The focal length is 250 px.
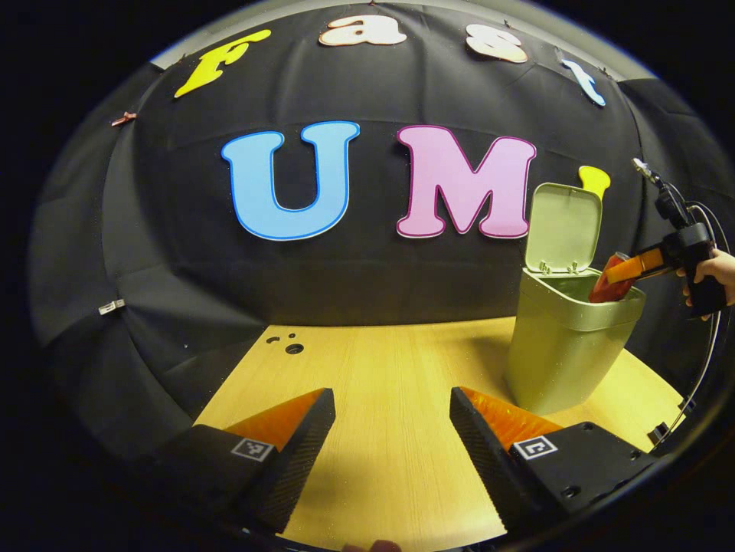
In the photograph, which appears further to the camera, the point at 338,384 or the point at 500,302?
the point at 500,302

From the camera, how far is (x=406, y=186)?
19.39 inches

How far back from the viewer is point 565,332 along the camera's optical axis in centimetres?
25.8

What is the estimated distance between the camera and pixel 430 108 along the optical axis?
0.407 m

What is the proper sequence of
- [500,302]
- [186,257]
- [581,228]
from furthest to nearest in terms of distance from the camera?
[500,302], [186,257], [581,228]

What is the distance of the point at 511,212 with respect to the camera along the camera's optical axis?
51.1 cm

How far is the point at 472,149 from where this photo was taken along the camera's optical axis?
44.4cm

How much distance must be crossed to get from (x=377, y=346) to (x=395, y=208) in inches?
15.83

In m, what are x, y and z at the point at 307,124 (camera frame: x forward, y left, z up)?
(0.422, 0.136, 0.367)

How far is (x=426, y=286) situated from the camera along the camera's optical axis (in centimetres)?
62.9

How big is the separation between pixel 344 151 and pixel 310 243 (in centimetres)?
24.8

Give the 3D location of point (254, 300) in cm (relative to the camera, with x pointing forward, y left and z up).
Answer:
(64.5, 32.3, -7.5)

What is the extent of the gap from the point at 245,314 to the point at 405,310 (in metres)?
0.485

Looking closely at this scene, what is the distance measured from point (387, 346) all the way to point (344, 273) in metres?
0.249

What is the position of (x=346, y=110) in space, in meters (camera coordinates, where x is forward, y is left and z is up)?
(0.411, 0.054, 0.403)

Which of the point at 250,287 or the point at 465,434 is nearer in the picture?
the point at 465,434

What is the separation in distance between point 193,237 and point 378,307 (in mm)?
556

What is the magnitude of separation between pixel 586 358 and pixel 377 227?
20.12 inches

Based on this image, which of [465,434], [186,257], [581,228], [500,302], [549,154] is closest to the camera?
[465,434]

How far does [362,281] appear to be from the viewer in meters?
0.622

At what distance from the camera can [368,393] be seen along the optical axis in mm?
462

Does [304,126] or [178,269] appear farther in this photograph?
[178,269]

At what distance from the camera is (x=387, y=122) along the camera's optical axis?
0.424 meters
